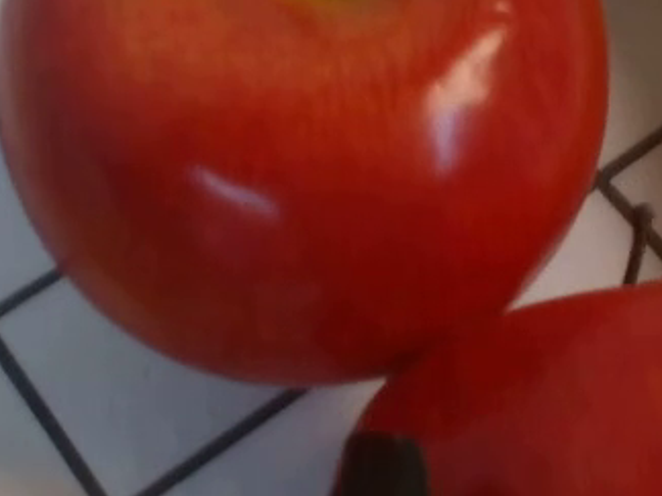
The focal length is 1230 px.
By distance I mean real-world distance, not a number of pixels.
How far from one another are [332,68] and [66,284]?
0.303ft

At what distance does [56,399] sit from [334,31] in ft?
0.312

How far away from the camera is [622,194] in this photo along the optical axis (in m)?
0.212

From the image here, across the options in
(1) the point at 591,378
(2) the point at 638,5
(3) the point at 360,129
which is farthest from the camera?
(2) the point at 638,5

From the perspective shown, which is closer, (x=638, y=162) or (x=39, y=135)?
(x=39, y=135)

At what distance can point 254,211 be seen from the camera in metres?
0.141

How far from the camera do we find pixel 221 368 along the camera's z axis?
0.534ft

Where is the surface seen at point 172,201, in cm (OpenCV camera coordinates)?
(-1.8, -0.5, 14.3)

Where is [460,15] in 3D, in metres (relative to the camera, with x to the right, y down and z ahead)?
(0.015, -0.027, 0.143)

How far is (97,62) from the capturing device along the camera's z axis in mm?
144

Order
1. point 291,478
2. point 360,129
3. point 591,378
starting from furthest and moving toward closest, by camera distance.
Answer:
point 291,478 → point 360,129 → point 591,378

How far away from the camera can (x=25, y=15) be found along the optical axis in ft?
0.502

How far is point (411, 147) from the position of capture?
14.0 cm

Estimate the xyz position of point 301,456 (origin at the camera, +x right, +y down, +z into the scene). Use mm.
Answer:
(-5, 34, 201)

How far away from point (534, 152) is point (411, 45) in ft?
0.064

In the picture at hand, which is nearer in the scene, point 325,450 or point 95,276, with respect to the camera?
point 95,276

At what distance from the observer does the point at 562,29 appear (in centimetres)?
14.9

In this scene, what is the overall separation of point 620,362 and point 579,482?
0.012 metres

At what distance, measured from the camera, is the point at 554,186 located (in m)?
0.151

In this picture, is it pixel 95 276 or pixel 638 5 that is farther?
pixel 638 5

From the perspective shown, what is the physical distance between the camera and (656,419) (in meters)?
0.101

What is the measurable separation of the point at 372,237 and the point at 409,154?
11mm
